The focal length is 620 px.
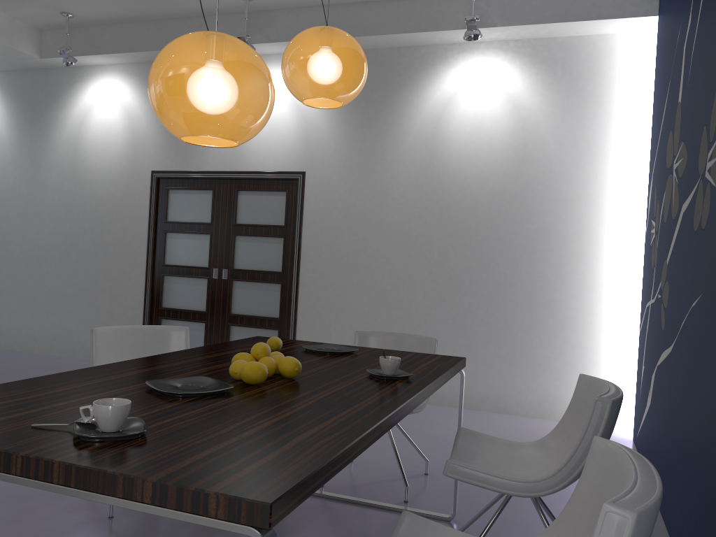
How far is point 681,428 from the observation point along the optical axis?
2792 millimetres

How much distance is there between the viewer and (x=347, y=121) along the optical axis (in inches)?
228

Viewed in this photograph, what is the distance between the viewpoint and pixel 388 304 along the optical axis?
564cm

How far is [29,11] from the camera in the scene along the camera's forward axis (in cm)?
610

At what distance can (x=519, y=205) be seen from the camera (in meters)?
5.27

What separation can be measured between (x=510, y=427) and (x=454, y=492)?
2033 mm

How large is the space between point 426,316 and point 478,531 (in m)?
2.77

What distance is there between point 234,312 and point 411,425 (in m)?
2.33

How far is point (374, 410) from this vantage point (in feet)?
5.81

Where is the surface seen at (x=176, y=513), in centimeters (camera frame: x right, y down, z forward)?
(-32, 44, 111)

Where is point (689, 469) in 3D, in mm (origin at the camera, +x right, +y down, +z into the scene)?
(1373, 834, 2572)

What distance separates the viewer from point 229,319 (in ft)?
20.3

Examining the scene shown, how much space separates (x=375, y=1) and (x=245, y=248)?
259cm

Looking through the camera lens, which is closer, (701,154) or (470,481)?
(470,481)

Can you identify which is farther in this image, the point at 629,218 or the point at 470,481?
the point at 629,218

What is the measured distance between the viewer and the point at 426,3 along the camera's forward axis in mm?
5254

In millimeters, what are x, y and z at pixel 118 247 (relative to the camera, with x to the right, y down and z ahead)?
(-2557, -228, 6622)

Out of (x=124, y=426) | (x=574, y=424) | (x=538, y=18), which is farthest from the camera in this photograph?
(x=538, y=18)

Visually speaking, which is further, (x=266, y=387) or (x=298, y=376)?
(x=298, y=376)

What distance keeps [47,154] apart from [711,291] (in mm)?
6810

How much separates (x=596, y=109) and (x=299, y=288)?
3.04 metres

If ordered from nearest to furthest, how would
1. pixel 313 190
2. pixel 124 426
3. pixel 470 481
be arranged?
1. pixel 124 426
2. pixel 470 481
3. pixel 313 190

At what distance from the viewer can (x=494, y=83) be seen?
5355mm
